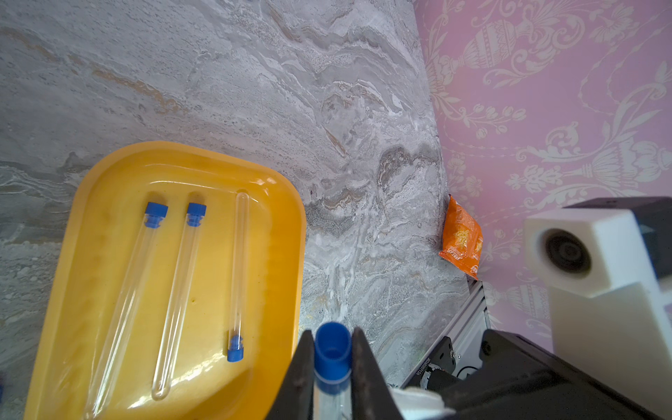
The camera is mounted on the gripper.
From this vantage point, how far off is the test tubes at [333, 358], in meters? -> 0.086
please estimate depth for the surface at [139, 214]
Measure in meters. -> 0.205
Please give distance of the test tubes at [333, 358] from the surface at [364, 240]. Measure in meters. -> 0.298
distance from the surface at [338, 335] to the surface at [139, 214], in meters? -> 0.210
